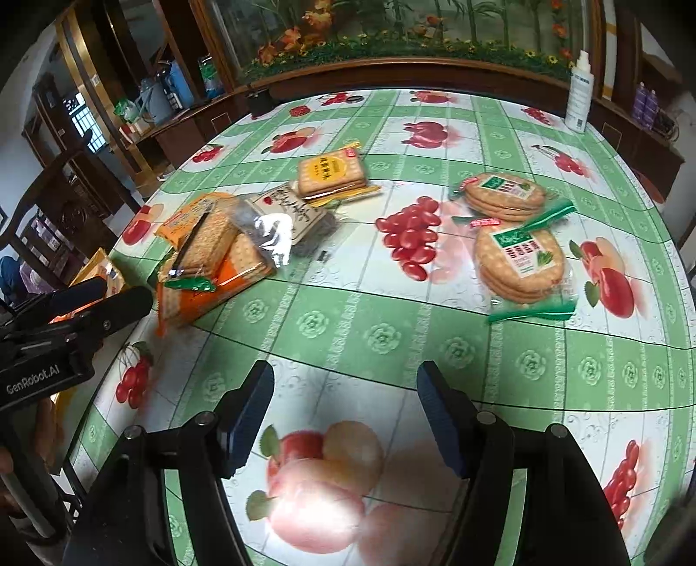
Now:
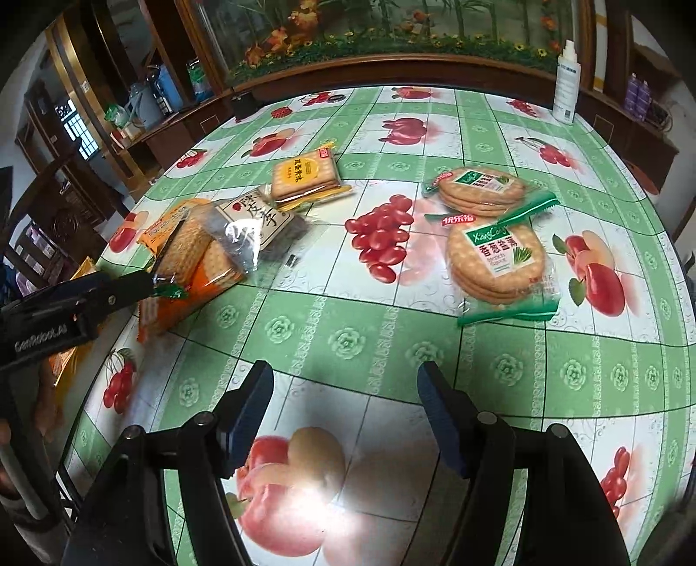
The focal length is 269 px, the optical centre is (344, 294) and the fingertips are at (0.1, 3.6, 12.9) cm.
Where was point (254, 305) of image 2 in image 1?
[284, 300]
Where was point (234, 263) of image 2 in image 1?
[264, 257]
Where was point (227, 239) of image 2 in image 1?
[257, 232]
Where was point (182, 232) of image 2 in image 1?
[206, 224]
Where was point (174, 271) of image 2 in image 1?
[201, 263]
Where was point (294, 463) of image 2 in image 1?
[329, 458]
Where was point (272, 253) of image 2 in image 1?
[304, 248]
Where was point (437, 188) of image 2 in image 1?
[463, 192]
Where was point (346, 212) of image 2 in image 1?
[374, 211]
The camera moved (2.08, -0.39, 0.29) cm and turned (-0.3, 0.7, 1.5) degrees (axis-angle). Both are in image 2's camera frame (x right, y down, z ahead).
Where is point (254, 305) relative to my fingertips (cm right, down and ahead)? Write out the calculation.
Same point in image 1: (284, 300)
Lens distortion: too large to triangulate
Depth by eye ≈ 19.2 cm
Right of the camera ≈ -6.7 cm
Down from the camera ≈ 0.8 cm
From the fingertips = (right, down, depth) - fingertips = (-6.7, 0.8, 19.2) - (0.1, 3.6, 12.9) = (-6.8, -2.8, 6.3) cm
Between the fingers? no
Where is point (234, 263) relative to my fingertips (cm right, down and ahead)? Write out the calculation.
Same point in image 1: (264, 257)
Lens distortion: too large to triangulate
Depth by eye ≈ 19.6 cm
Right of the camera ≈ -8.6 cm
Down from the camera ≈ -2.4 cm
From the fingertips = (right, down, depth) - fingertips = (-8.6, -2.4, 19.6) - (0.1, 3.6, 12.9) = (-8.7, -6.0, 6.7) cm
Between the fingers? no
